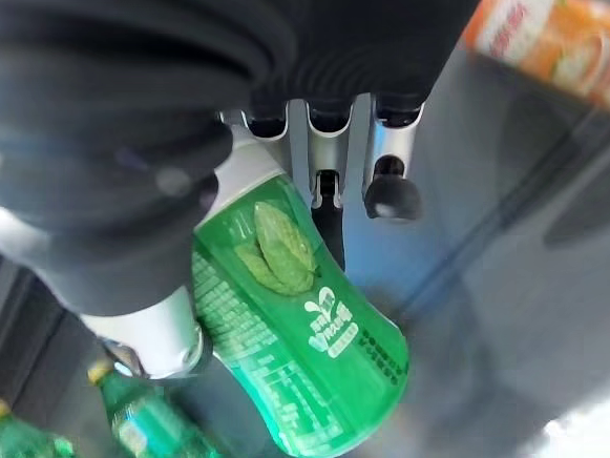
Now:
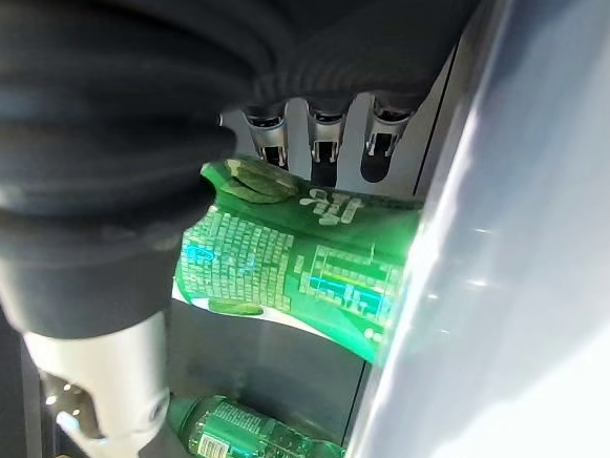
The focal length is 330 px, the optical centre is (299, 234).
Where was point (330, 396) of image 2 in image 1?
[249, 428]
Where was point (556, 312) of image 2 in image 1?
out of view
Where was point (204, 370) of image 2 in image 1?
hidden
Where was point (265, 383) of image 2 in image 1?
[199, 392]
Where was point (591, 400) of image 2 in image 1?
out of view
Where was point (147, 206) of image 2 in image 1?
on the gripper
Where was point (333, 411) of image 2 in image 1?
[247, 440]
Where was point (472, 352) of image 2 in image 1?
out of view
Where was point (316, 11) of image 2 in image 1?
on the gripper
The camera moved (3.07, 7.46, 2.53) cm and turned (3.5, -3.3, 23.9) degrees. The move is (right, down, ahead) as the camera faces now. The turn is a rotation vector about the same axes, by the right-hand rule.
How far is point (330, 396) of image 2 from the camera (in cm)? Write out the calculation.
Same point in image 1: (249, 428)
Lens distortion: small
With the camera's turn undone = (249, 428) rotated by (-3.5, 3.3, -23.9) degrees = (356, 456)
Disparity in y = 456 - 396 = 60 px
Pixels from centre = 456 - 234 = 222 px
Depth = (focal length · move down - pixels from centre · move ahead) / disparity = (330 · 7.46 - 222 · 2.53) / 60 = (2461.8 - 561.66) / 60 = 1900.14 / 60 = 31.7 cm
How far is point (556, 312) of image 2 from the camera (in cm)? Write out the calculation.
Same point in image 1: out of view, so can't triangulate
Depth ≈ 6.8 cm
